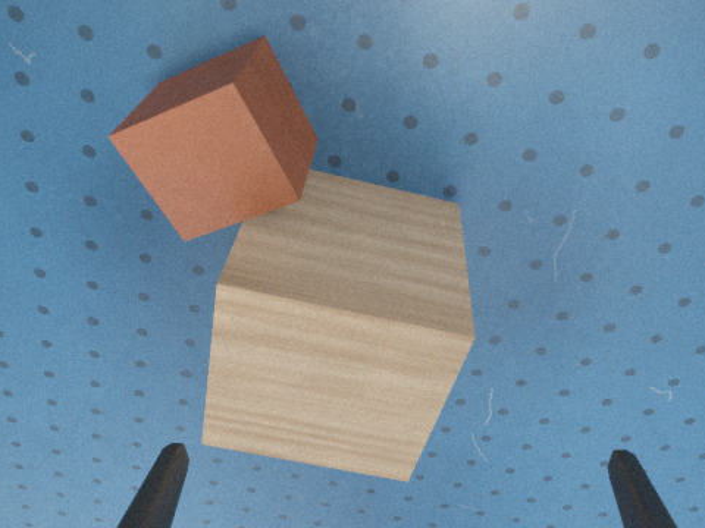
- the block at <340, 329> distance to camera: 5 inches
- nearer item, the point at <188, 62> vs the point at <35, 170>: The point at <188, 62>
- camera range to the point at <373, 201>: 6 inches
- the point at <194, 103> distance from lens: 4 inches
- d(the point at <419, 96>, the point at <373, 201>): 1 inch
